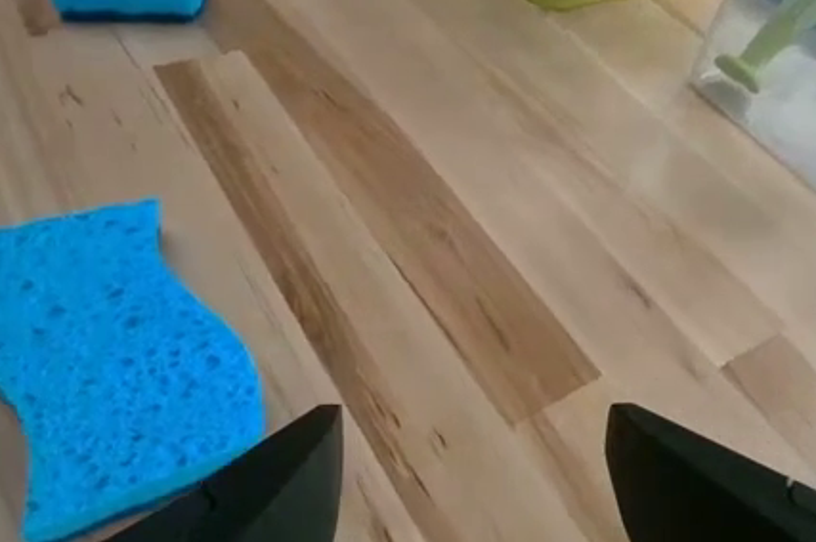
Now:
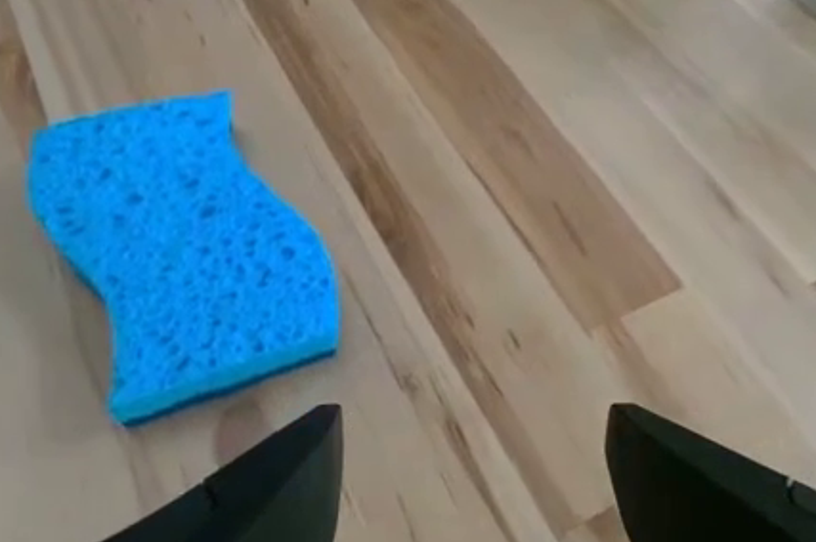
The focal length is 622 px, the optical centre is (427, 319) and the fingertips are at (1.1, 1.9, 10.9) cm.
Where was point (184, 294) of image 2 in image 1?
[105, 409]
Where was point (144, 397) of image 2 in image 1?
[59, 520]
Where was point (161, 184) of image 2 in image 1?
[84, 295]
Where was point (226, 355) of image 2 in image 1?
[148, 471]
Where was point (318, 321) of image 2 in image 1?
[242, 430]
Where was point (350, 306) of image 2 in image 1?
[276, 413]
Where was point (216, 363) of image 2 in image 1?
[137, 480]
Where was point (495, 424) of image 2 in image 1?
[423, 526]
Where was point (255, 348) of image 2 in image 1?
[178, 462]
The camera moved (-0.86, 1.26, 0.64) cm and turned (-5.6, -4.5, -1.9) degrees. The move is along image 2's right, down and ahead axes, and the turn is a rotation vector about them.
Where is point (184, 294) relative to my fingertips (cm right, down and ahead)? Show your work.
Match in image 1: (105, 409)
Lens distortion: small
Without the rotation = (105, 409) rotated by (5.6, 4.5, 1.9) degrees = (165, 336)
Parallax in y = 336 - 294 = 42 px
Pixels from centre = 336 - 319 = 17 px
Depth = (focal length · move down - pixels from centre · move ahead) / parallax = (622 · 1.26 - 17 · 0.64) / 42 = (783.72 - 10.88) / 42 = 772.84 / 42 = 18.4 cm
Right of the camera = (x - centre x) · depth / focal length = (184 - 427) · 18.4 / 622 = -7.2 cm
Down from the camera = (y - centre y) · depth / focal length = (294 - 319) · 18.4 / 622 = -0.7 cm
Offset = (right, down, depth) - fingertips = (-7.2, -0.7, 18.4) - (1.1, 1.9, 10.9) = (-8.3, -2.6, 7.5) cm
Between the fingers? no
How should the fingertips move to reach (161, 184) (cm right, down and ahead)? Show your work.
Match in image 1: (84, 295)
Lens distortion: small
Without the rotation = (84, 295) rotated by (5.6, 4.5, 1.9) degrees = (144, 226)
Parallax in y = 226 - 184 = 42 px
Pixels from centre = 226 - 319 = -93 px
Depth = (focal length · move down - pixels from centre · move ahead) / parallax = (622 · 1.26 - (-93) · 0.64) / 42 = (783.72 - (-59.52)) / 42 = 843.24 / 42 = 20.1 cm
Right of the camera = (x - centre x) · depth / focal length = (161 - 427) · 20.1 / 622 = -8.6 cm
Down from the camera = (y - centre y) · depth / focal length = (184 - 319) · 20.1 / 622 = -4.4 cm
Offset = (right, down, depth) - fingertips = (-8.6, -4.4, 20.1) - (1.1, 1.9, 10.9) = (-9.7, -6.3, 9.2) cm
Between the fingers? no
